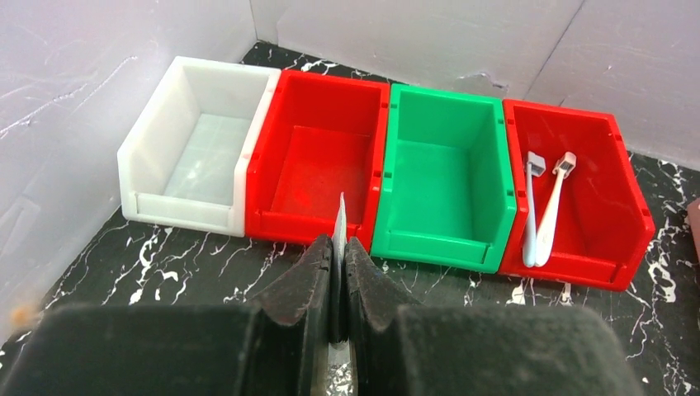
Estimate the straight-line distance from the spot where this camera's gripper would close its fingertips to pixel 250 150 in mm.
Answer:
208

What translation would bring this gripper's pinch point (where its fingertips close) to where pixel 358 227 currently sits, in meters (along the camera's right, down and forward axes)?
(0.016, 0.006, 0.179)

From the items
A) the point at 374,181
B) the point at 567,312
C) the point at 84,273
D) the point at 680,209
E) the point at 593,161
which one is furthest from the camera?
the point at 680,209

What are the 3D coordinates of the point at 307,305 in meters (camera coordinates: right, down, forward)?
(-0.008, 0.022, 0.077)

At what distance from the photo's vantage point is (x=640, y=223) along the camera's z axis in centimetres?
31.2

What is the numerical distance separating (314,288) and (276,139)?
0.976 ft

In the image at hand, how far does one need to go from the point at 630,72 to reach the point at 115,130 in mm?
567

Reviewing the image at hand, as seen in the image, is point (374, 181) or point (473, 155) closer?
point (374, 181)

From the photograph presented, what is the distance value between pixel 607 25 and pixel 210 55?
46.3 centimetres

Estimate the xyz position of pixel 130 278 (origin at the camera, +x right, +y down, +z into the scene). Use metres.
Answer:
(-0.206, 0.074, 0.340)

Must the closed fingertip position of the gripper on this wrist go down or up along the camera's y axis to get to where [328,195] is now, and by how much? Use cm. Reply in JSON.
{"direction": "up", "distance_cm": 2.5}

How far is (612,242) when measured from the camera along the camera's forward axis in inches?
13.41

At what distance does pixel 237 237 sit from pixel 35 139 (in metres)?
0.18

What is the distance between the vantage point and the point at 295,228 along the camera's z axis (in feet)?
1.10

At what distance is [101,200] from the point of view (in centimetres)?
36.9

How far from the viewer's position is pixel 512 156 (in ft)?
1.12

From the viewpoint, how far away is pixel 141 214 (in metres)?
0.34

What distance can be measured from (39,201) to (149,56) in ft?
0.57

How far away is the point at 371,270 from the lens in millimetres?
103

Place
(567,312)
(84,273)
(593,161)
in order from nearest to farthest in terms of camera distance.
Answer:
(567,312)
(84,273)
(593,161)

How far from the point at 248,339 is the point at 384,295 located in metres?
0.06

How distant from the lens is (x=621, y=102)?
0.43 m

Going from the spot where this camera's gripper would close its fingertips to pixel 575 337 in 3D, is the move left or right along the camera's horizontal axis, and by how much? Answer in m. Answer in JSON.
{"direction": "right", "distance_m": 0.023}

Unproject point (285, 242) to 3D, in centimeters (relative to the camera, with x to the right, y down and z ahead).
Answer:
(-6.0, 4.3, 36.8)

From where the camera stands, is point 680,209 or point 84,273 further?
point 680,209

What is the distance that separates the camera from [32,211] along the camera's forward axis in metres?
0.30

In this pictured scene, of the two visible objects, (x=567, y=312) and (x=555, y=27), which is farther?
(x=555, y=27)
